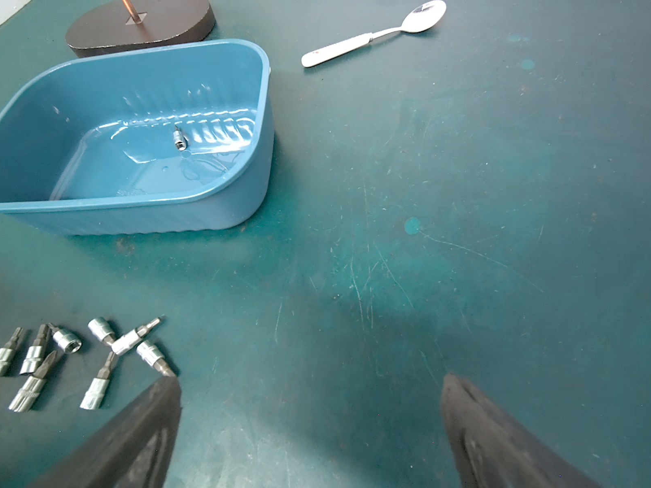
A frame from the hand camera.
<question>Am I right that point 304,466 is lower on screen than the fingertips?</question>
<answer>yep</answer>
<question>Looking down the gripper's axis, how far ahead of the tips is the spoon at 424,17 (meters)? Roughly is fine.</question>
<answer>approximately 0.36 m</answer>
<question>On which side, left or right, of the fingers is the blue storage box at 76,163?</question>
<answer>left</answer>
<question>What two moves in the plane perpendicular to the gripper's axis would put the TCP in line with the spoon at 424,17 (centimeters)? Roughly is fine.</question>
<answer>right by 14 cm, up by 17 cm</answer>
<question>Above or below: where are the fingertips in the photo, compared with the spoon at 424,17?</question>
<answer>below</answer>
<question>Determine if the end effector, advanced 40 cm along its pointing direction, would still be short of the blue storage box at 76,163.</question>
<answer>nope</answer>
